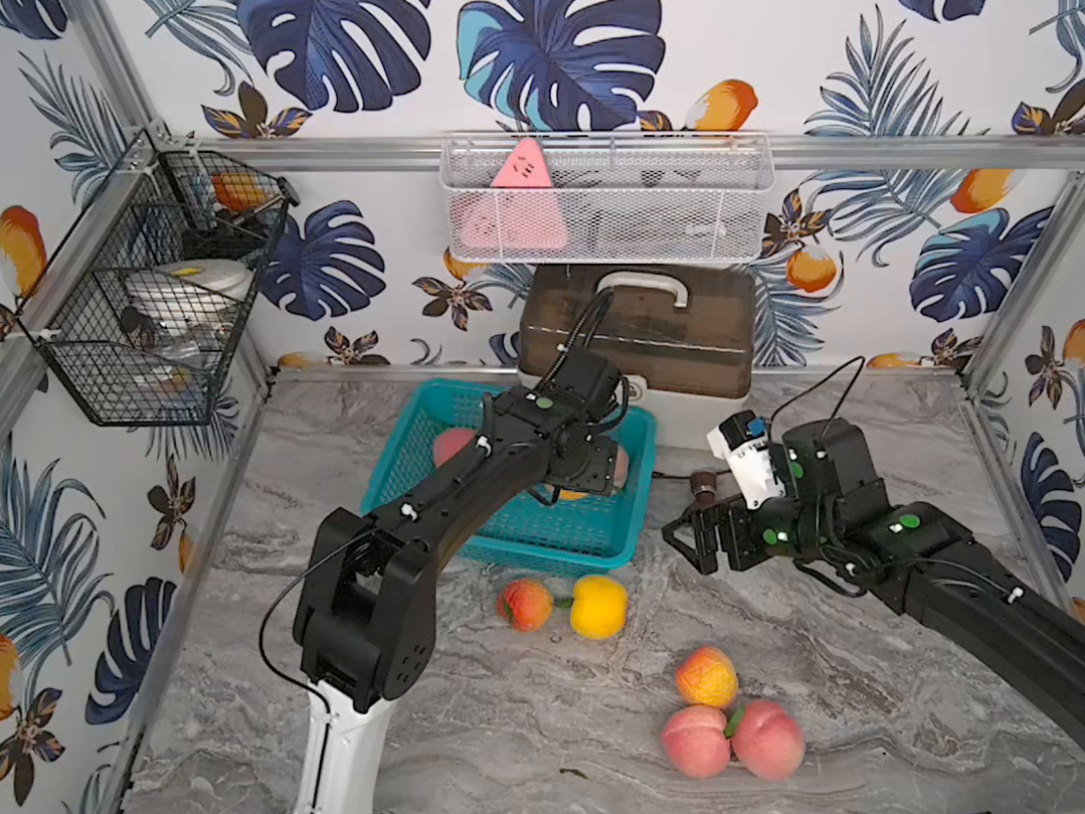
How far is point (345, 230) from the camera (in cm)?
107.0
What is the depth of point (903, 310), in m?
1.184
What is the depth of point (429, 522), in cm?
56.8
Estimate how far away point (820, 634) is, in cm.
95.3
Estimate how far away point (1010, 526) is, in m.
1.083
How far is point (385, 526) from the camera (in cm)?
55.8
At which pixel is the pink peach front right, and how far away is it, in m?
(767, 742), 0.800 m
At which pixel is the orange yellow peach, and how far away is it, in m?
(707, 676), 0.855 m
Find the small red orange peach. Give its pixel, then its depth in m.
(525, 604), 0.917 m
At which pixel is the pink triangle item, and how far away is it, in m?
(520, 211), 0.905 m
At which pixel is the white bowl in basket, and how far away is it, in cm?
(195, 301), 81.6 cm
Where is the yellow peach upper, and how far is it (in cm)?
(599, 607), 91.4 cm
